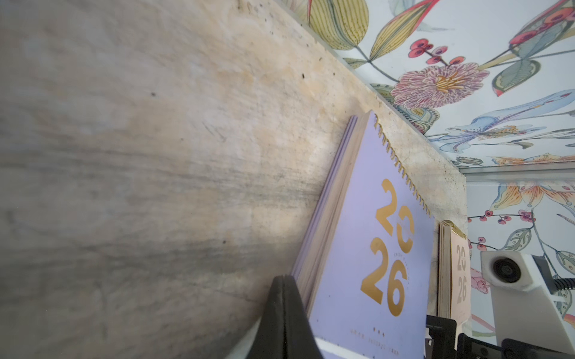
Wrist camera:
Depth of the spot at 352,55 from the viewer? 183 mm
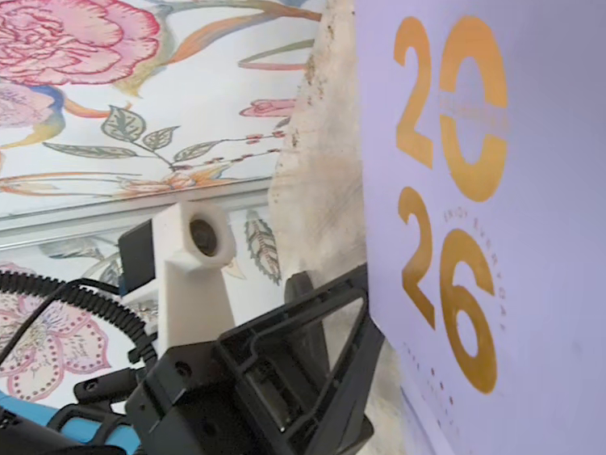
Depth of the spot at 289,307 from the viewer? 238 mm
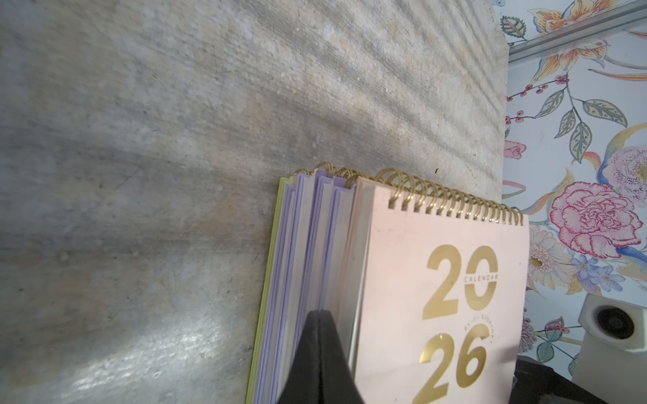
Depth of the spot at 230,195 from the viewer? 135 mm
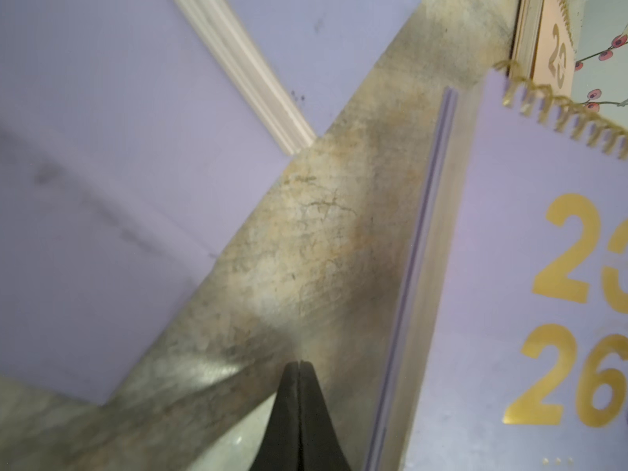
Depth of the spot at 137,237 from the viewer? 58 mm
